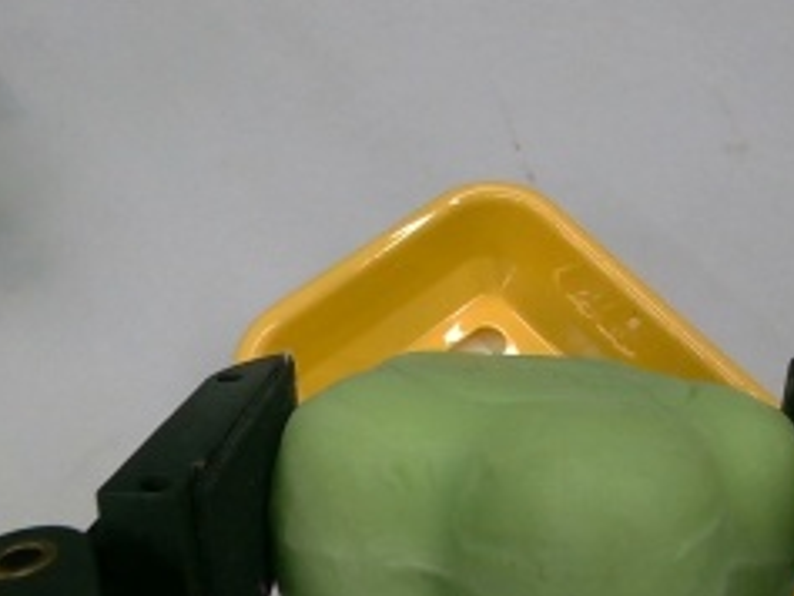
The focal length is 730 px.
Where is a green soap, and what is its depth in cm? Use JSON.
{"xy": [541, 507], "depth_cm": 6.8}
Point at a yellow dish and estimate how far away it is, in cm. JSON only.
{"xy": [487, 279], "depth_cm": 19.9}
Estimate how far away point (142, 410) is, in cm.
19.6
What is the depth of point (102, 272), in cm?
21.6
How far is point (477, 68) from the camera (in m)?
0.256
